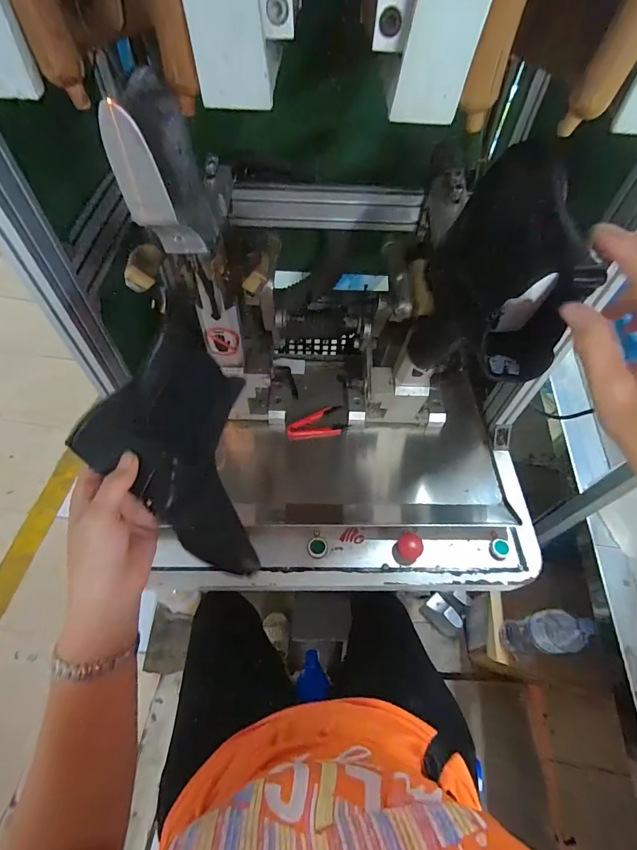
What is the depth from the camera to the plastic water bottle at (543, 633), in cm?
96.0
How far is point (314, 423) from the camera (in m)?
0.724
